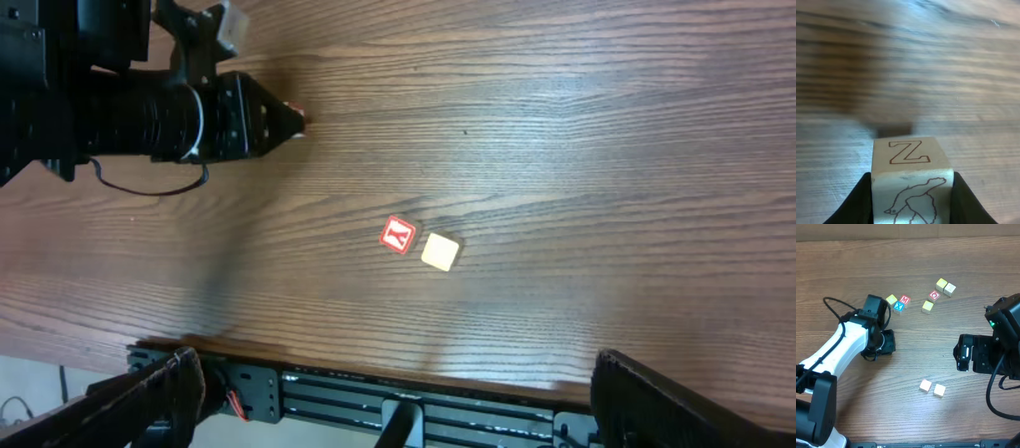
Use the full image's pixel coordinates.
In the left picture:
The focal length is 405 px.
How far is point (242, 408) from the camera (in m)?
0.490
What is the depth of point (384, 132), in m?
0.429
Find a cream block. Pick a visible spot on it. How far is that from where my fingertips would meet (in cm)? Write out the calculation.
Where the fingertips would meet: pixel (393, 370), depth ≈ 9.5 cm
Cream block: pixel (438, 253), depth ≈ 39.2 cm
Ahead = object depth − fingertip depth = 39.2 − 9.5 = 29.7 cm
Right of the fingertips ≈ 4.3 cm
Down from the fingertips ≈ -0.5 cm
Distance = √(ahead² + right² + down²) = √(29.7² + 4.3² + (-0.5)²) = 30.0 cm
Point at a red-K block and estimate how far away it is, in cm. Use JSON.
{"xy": [398, 234], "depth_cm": 40.6}
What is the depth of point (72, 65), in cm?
23.6
